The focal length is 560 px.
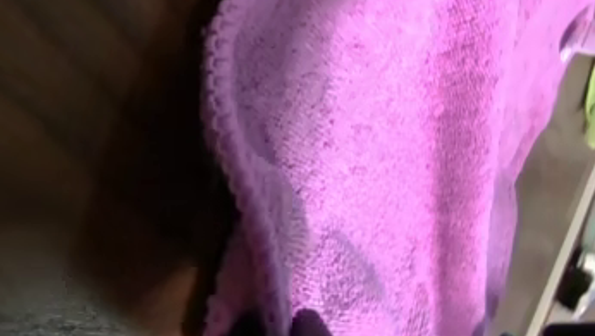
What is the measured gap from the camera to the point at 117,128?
86 mm

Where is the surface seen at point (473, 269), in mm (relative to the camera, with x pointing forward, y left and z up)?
(236, -72, -42)

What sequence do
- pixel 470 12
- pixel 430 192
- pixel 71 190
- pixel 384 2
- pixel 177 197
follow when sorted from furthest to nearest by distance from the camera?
pixel 430 192 > pixel 470 12 > pixel 384 2 > pixel 177 197 > pixel 71 190

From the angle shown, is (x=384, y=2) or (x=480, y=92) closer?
(x=384, y=2)

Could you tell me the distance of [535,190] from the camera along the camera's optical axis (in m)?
0.498

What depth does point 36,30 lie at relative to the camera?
69 millimetres

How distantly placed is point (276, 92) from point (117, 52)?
37 millimetres

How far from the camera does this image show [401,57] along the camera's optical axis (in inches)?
5.70

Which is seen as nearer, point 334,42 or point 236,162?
point 236,162

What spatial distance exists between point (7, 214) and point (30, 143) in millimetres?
10

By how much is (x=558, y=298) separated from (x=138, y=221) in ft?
4.261

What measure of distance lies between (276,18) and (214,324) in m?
0.065

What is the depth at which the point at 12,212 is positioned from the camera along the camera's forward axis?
7.6cm

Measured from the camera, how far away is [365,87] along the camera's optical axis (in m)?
0.136

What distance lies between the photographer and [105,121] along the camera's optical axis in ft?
0.275

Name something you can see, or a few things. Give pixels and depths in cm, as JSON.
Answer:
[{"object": "cloth", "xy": [404, 85], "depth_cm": 15.4}]

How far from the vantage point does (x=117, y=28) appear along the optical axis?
7.9 cm

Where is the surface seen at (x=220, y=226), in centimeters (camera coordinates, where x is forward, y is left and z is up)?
(11.9, 1.6, -1.2)
